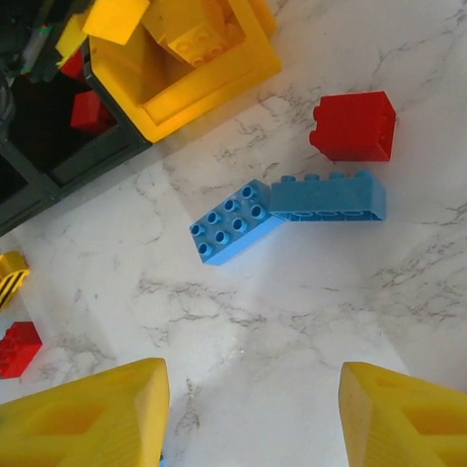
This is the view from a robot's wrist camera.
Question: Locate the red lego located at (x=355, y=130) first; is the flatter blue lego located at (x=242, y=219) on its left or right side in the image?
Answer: Left

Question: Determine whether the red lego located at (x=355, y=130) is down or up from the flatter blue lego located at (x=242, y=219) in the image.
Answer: Up

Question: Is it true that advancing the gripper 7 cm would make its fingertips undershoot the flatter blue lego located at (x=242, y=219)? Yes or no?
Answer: Yes

